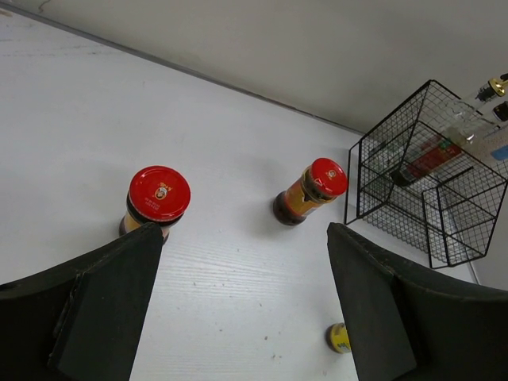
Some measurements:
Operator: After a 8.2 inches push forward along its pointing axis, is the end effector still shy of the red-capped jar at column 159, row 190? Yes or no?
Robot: no
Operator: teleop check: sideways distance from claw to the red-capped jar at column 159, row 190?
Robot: 3.8 inches left
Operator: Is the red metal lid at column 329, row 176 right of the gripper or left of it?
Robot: right
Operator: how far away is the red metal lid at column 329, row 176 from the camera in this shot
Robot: 18.4 inches
